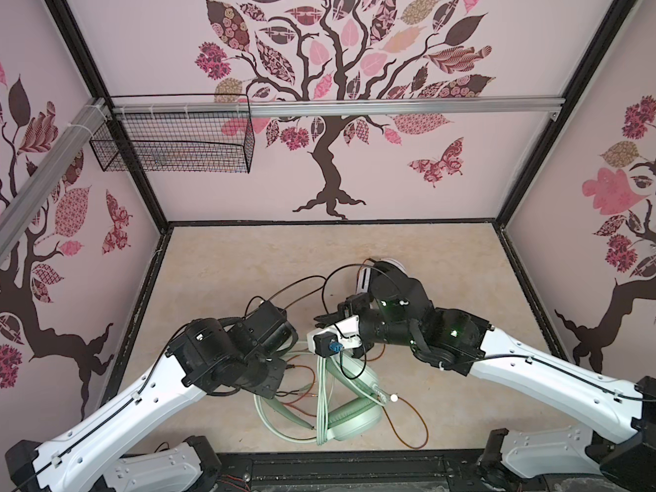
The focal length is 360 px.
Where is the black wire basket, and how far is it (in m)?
(165, 126), 0.945 m
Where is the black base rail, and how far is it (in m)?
(423, 474), 0.774 m
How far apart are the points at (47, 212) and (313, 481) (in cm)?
79.5
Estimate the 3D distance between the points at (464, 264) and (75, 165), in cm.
108.0
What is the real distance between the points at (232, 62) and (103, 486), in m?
0.868
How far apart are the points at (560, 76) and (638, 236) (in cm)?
44.5
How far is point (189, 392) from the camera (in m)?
0.424
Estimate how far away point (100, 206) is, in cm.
86.8
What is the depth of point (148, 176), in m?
1.105
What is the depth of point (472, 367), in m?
0.489
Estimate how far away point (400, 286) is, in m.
0.508
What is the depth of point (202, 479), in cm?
64.4
